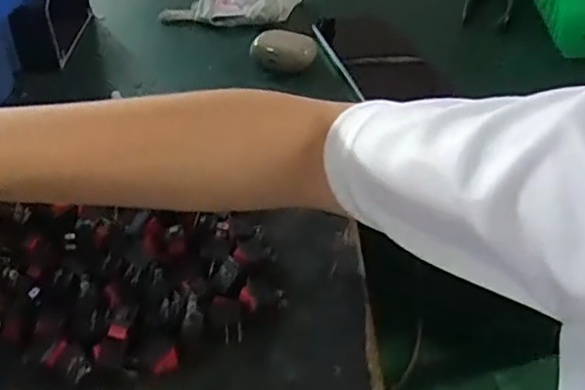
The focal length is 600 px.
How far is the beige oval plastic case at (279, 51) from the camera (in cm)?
57.5
